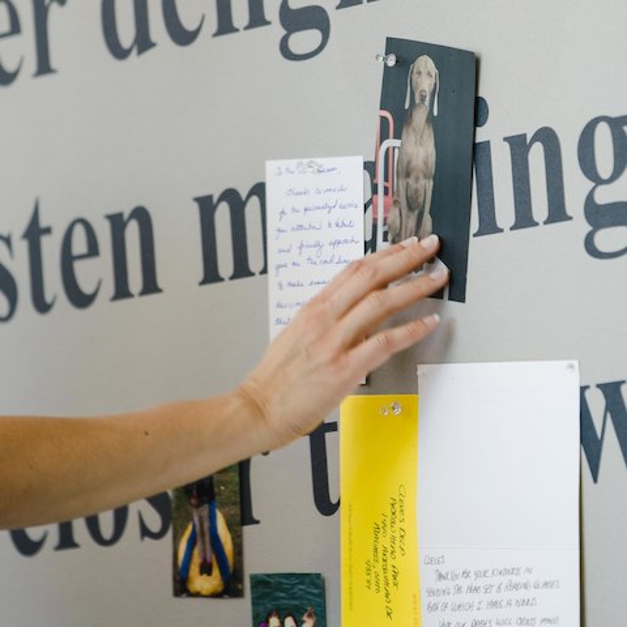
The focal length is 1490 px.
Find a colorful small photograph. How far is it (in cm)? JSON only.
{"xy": [427, 150], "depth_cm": 94.0}
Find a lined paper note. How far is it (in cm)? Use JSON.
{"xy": [310, 229], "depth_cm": 97.4}
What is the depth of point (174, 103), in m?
1.011
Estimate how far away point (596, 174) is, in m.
0.902
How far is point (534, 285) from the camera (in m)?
0.913
